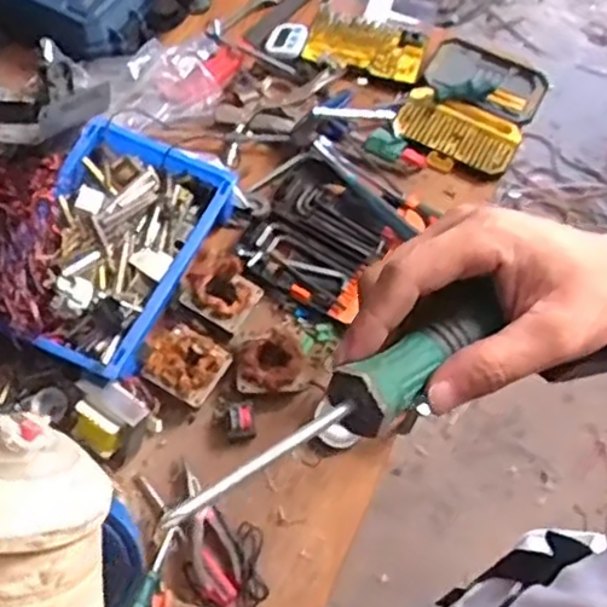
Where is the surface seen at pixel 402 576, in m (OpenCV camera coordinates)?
(0.201, 0.553, 1.563)

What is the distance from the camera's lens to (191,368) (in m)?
0.92

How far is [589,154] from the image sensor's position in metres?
2.28

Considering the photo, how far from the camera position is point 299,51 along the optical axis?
122.1 cm

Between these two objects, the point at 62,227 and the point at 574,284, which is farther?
the point at 62,227

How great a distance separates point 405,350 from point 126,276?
68.4 centimetres

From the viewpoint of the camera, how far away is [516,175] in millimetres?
2194

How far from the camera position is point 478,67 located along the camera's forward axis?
1231 millimetres

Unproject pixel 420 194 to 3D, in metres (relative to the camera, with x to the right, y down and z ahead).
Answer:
(0.176, -0.165, 1.121)

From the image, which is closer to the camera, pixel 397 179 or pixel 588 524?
pixel 397 179

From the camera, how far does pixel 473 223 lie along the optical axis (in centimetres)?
29.7

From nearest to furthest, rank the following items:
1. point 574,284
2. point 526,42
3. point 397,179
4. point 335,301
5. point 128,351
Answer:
point 574,284
point 128,351
point 335,301
point 397,179
point 526,42

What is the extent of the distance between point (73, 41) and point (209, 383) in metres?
0.60

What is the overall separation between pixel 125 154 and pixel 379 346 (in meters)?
0.80

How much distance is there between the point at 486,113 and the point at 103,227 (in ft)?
2.08

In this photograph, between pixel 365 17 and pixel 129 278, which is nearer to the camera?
pixel 129 278

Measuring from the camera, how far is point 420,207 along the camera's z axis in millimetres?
1100

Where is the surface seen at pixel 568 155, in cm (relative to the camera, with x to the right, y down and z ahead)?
(81.7, -45.6, 227.2)

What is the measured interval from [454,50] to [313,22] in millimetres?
245

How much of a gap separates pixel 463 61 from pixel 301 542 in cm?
81.3

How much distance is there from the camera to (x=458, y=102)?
3.901 feet

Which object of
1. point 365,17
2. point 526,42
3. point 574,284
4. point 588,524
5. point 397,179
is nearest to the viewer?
point 574,284

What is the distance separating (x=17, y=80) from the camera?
122.6 cm
